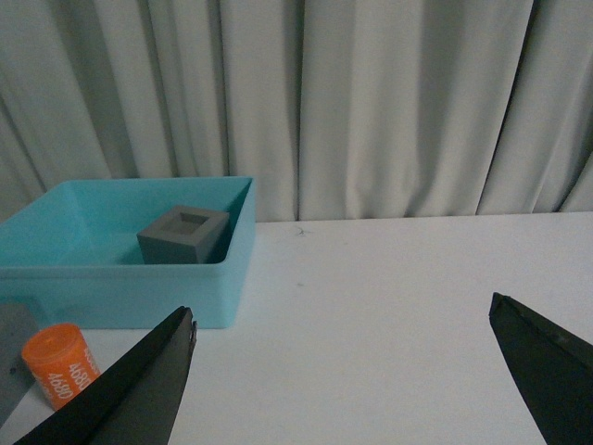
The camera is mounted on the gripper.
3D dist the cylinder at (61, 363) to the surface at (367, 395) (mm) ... 289
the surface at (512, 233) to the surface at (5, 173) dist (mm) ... 864
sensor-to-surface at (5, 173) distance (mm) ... 612
